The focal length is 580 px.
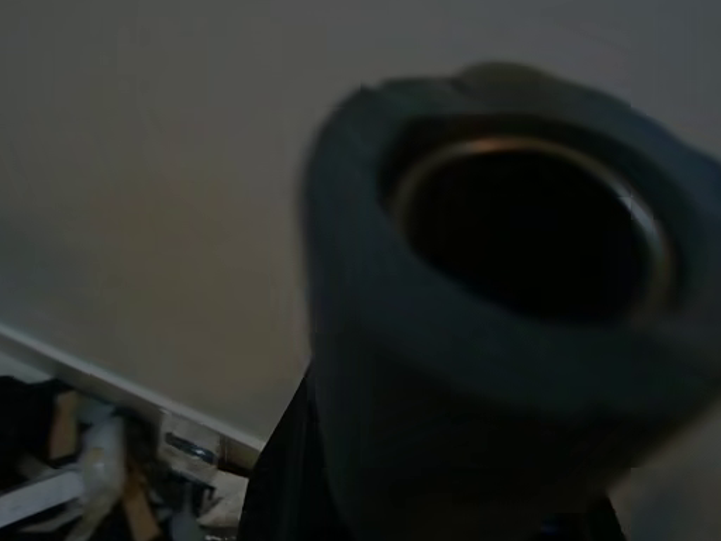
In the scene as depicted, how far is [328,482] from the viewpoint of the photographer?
7.0cm

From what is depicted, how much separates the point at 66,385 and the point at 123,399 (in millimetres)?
93

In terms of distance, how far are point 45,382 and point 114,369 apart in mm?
138

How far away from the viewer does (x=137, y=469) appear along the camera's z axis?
611mm

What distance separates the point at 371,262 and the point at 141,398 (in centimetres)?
62.3

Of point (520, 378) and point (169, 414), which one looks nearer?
point (520, 378)

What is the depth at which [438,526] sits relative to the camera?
0.063 m

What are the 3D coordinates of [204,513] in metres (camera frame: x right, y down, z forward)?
(-0.155, 0.242, 0.575)

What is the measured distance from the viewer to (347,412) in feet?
0.206

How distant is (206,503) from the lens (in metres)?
0.583

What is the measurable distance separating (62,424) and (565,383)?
2.349ft

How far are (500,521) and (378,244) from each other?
0.032 metres

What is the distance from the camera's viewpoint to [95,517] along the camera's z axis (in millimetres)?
588

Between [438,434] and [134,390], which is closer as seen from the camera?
[438,434]

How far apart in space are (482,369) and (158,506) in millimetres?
621

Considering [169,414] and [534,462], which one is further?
[169,414]

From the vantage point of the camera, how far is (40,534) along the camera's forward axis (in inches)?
22.82

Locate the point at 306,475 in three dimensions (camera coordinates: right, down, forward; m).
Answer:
(-0.007, 0.025, 0.071)

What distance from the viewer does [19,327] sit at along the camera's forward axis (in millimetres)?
655

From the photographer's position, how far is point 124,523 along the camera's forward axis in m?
0.587

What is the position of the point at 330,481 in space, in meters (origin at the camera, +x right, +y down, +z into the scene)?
(-0.004, 0.026, 0.070)
